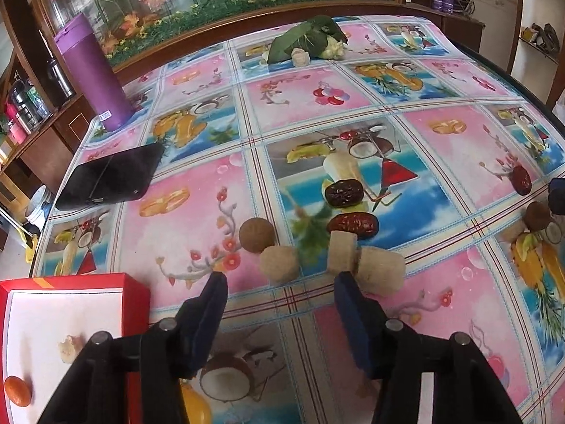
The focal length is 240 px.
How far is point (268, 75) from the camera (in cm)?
31.0
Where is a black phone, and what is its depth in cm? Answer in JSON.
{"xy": [110, 178], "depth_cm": 22.5}
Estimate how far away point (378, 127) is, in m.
0.208
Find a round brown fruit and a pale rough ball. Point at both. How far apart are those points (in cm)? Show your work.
Round brown fruit: pixel (257, 235), depth ≈ 14.8 cm
Pale rough ball: pixel (279, 262), depth ≈ 13.8 cm
Gap across the image ≈ 2.0 cm
Depth gap = 14.8 - 13.8 = 1.0 cm
Straight-line distance = sqrt(gap across the image^2 + depth gap^2) = sqrt(2.0^2 + 1.0^2) = 2.2 cm
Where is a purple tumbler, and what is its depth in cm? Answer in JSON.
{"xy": [93, 75], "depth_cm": 24.8}
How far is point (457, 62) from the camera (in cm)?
29.5
